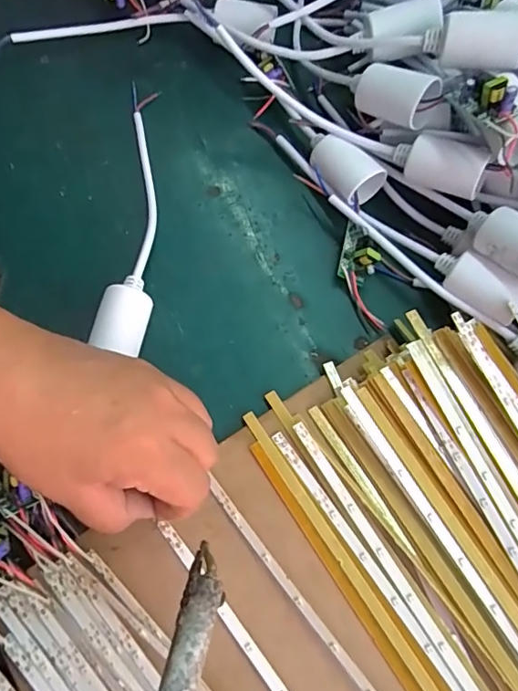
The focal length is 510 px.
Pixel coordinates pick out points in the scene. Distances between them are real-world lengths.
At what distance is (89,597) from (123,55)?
1.192ft

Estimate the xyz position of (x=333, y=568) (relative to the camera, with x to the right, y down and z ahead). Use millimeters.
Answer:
(38, 115, 264)

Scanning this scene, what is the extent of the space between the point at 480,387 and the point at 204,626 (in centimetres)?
18.2

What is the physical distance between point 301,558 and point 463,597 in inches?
3.19

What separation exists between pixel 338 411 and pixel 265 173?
17.2 centimetres

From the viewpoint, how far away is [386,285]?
331 mm

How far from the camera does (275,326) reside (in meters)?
0.313

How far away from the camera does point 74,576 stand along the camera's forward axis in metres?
0.249

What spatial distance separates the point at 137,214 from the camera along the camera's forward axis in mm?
329

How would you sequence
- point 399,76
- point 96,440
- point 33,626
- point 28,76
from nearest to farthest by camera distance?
point 96,440 → point 33,626 → point 399,76 → point 28,76

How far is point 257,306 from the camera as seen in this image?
0.317 m

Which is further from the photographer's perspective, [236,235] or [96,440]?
[236,235]

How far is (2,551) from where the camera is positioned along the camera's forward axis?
0.241 m

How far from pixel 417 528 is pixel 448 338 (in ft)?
0.334

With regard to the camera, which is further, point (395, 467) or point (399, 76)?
point (399, 76)

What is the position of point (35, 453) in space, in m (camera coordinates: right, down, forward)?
(-0.093, 0.044, 0.205)

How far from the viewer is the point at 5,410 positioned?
0.202 meters

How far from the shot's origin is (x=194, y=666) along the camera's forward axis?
19.0cm

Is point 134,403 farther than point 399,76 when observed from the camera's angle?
No

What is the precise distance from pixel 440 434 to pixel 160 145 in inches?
10.12

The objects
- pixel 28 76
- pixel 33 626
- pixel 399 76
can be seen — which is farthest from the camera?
pixel 28 76

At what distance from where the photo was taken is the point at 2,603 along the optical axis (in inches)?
9.56

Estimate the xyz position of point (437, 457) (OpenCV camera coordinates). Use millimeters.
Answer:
(93, 59, 274)
